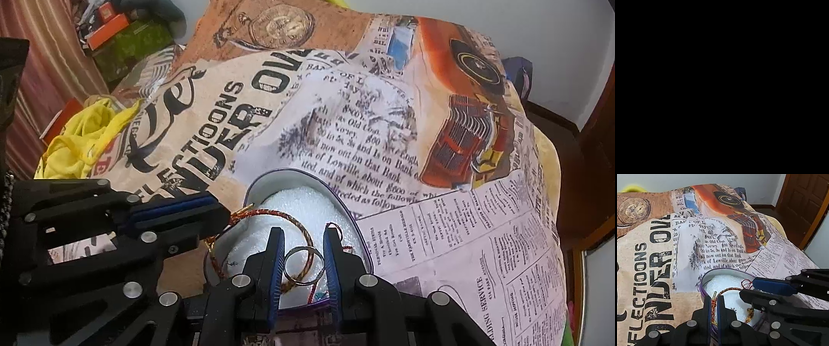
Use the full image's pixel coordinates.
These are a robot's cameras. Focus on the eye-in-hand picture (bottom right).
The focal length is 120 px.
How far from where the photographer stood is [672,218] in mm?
239

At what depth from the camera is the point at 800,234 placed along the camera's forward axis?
1.58 m

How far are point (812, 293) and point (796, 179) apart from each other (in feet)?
6.61

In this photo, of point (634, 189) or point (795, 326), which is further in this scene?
point (634, 189)

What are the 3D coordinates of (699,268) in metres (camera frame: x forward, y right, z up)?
(0.203, -0.039, -0.013)

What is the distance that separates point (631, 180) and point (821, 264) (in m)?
1.95

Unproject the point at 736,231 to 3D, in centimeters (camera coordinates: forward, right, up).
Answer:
(27.4, 3.2, 6.4)

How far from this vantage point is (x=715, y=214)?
0.45 m

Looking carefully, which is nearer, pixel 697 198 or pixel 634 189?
pixel 697 198

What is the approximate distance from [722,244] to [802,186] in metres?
1.88

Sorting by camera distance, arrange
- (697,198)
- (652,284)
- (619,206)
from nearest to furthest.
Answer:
(652,284) < (619,206) < (697,198)

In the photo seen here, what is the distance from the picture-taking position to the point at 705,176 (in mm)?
1101

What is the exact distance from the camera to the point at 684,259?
190 mm

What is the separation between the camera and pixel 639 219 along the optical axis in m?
0.32

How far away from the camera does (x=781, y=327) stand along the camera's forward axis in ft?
0.23

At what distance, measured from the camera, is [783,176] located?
4.841ft

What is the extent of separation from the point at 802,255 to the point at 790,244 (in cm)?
5.7
